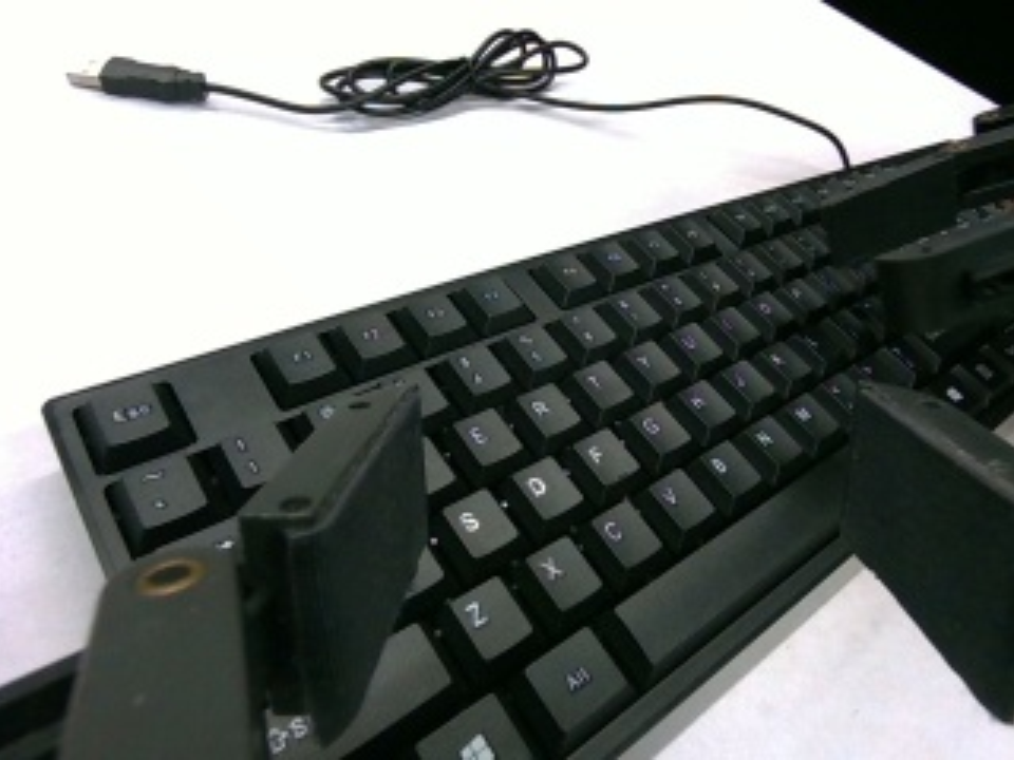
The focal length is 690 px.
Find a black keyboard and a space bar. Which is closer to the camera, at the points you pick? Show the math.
Black keyboard: at (641, 365), depth ~ 19.7 cm
Space bar: at (663, 622), depth ~ 15.1 cm
Compare the depths: 15.1 < 19.7
Closer: space bar
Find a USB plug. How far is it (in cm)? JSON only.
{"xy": [128, 77], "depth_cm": 25.5}
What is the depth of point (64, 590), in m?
0.142
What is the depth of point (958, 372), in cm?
23.9
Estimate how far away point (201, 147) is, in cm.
25.0
